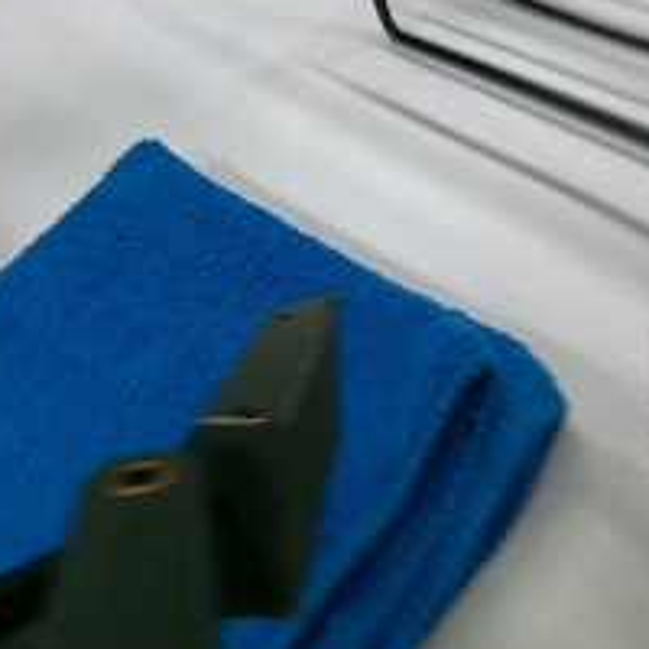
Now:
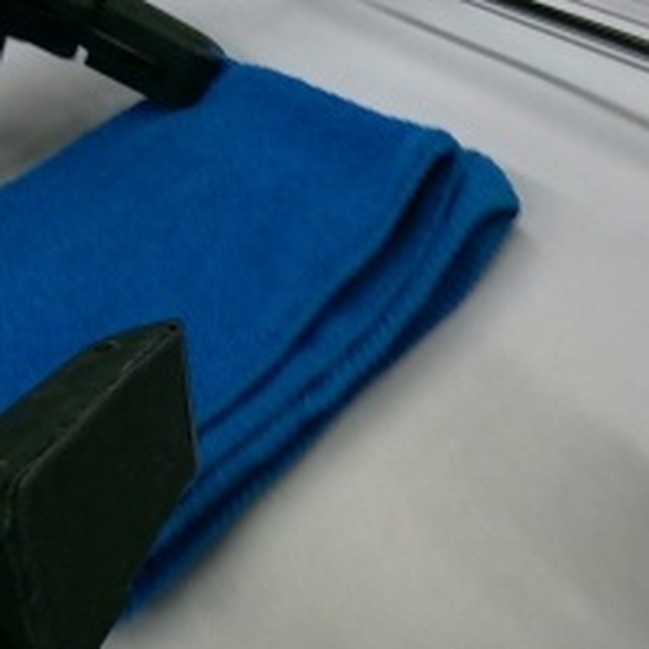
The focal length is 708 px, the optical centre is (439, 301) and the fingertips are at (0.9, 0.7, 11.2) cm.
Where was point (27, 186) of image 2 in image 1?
out of view
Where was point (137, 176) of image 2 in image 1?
[68, 351]
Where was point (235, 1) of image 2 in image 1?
[181, 77]
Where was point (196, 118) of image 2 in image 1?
[128, 256]
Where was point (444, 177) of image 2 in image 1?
[478, 400]
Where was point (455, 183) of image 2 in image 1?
[494, 405]
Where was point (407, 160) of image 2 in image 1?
[425, 378]
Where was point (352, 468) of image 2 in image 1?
out of view
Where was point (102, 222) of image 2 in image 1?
[24, 425]
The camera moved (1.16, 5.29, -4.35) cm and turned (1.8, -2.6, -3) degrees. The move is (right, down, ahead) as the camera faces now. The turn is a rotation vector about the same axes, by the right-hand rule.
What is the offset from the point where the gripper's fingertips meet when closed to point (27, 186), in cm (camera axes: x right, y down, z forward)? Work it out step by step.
In image 1: out of view, so can't triangulate
Estimated depth ≈ 23.2 cm
Right of the camera = (x − centre x) × depth / focal length = (27 − 439) × 23.2 / 708 = -13.5 cm
Down from the camera = (y − centre y) × depth / focal length = (186 − 301) × 23.2 / 708 = -3.8 cm
From the fingertips = (right, down, depth) − fingertips = (-13.5, -3.8, 23.2) − (0.9, 0.7, 11.2) = (-14.4, -4.5, 12.0) cm
Would the fingertips close on that exact spot? no
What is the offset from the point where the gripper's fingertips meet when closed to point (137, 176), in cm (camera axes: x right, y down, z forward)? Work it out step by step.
In image 1: (68, 351)
Lens distortion: small
With the camera's turn undone = (68, 351) rotated by (-1.8, 2.6, 3) degrees = (105, 354)
Parallax in y = 354 − 176 = 178 px
Pixels from centre = 354 − 301 = 53 px
Depth = (focal length × move down − pixels from centre × move ahead) / parallax = (708 × 5.29 − 53 × (-4.35)) / 178 = (3745.32 − (-230.55)) / 178 = 3975.87 / 178 = 22.3 cm
Right of the camera = (x − centre x) × depth / focal length = (137 − 439) × 22.3 / 708 = -9.5 cm
Down from the camera = (y − centre y) × depth / focal length = (176 − 301) × 22.3 / 708 = -3.9 cm
From the fingertips = (right, down, depth) − fingertips = (-9.5, -3.9, 22.3) − (0.9, 0.7, 11.2) = (-10.4, -4.6, 11.1) cm
Would the fingertips close on that exact spot? no
